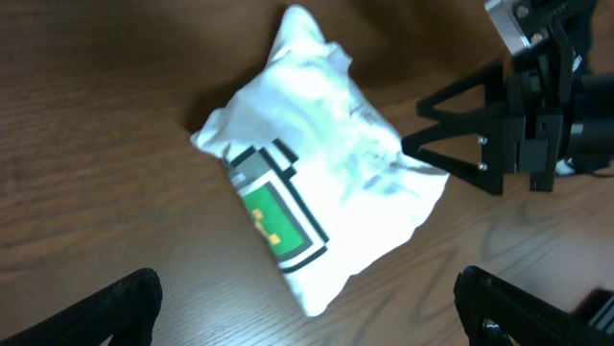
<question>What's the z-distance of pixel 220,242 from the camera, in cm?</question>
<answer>About 29.3 cm.</answer>
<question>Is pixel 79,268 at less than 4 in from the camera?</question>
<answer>No.</answer>
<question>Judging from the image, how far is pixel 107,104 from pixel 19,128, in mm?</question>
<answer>About 64 mm.</answer>
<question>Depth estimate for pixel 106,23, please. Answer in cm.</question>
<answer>About 27.4 cm.</answer>
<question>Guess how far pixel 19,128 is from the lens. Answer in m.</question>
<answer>About 0.243 m.</answer>
